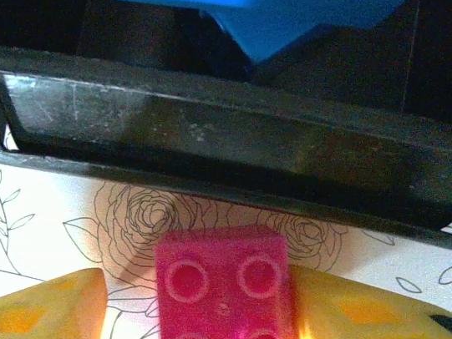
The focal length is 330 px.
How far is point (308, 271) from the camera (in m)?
0.084
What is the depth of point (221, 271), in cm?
7.6
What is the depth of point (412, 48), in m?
0.095
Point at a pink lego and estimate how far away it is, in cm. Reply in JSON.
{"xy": [224, 283], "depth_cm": 7.6}
